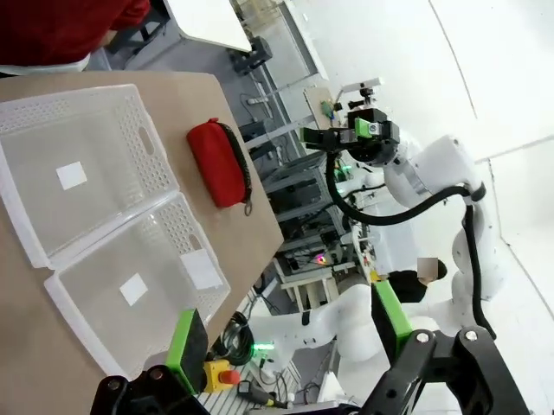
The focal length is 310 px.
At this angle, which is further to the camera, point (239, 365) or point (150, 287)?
point (239, 365)

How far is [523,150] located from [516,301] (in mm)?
1911

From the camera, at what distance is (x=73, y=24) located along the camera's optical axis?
1.238ft

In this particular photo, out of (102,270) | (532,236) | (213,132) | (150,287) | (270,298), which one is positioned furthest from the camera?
(532,236)

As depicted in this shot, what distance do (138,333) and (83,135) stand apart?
336mm

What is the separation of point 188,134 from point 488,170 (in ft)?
12.769

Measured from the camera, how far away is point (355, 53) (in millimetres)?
3306

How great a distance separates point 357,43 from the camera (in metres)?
3.247

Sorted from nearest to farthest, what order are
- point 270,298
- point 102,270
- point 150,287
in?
point 102,270 → point 150,287 → point 270,298

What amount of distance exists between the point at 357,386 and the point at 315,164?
7.542 feet

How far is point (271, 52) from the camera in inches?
129.09

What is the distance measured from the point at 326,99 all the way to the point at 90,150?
241.2 cm

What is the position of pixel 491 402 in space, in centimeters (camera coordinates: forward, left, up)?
(6.3, -6.1, -5.4)

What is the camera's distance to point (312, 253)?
9.469 ft

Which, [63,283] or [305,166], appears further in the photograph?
[305,166]

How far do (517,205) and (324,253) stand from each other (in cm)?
285.8

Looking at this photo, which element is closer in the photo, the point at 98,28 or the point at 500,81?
the point at 98,28

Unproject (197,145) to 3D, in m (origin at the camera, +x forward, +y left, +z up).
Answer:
(0.707, 0.184, 0.155)

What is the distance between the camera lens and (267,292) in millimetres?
2643

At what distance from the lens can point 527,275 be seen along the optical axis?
2664mm

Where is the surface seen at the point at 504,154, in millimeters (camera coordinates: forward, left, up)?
(3166, -2836, 725)

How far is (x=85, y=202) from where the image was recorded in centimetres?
42.5

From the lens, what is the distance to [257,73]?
3634mm
